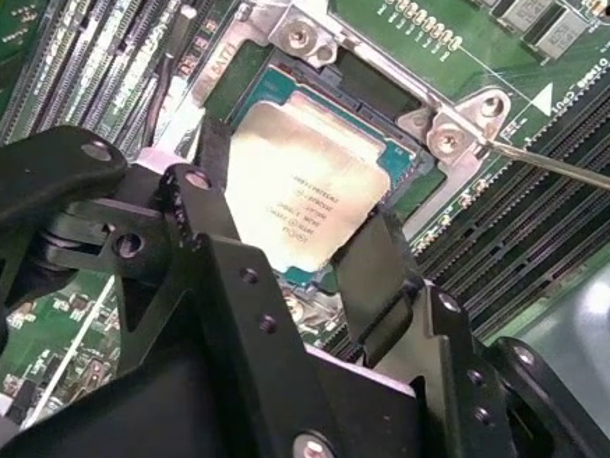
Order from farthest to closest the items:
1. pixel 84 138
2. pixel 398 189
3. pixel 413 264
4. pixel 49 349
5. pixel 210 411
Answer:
pixel 49 349, pixel 398 189, pixel 413 264, pixel 84 138, pixel 210 411

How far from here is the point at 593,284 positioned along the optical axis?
0.18 m

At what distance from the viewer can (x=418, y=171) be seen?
15.1 centimetres

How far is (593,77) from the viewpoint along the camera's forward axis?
0.14 m

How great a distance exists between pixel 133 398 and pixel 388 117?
104mm

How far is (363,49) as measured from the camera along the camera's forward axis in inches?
5.31

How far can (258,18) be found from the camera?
133 millimetres

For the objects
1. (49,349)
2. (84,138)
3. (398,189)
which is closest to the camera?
(84,138)

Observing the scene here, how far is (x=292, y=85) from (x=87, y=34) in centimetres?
5.4

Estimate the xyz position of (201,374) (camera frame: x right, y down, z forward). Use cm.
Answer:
(-1.4, 2.0, 7.5)

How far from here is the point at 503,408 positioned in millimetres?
92

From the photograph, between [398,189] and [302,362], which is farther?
[398,189]

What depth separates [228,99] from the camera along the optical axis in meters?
0.14

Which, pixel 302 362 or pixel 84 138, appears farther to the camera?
pixel 84 138

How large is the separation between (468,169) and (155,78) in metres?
0.09

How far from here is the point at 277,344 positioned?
2.94 inches

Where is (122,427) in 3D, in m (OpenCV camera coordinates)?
(-0.021, 0.023, 0.062)

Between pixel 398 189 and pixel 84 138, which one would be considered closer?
pixel 84 138

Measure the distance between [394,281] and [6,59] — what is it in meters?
0.10

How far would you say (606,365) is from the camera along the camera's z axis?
6.34 inches

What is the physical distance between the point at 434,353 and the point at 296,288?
0.08 m

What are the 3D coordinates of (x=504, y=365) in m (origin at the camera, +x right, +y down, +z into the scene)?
(0.038, 0.026, 0.110)

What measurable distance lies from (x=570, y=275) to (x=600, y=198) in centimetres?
2.7
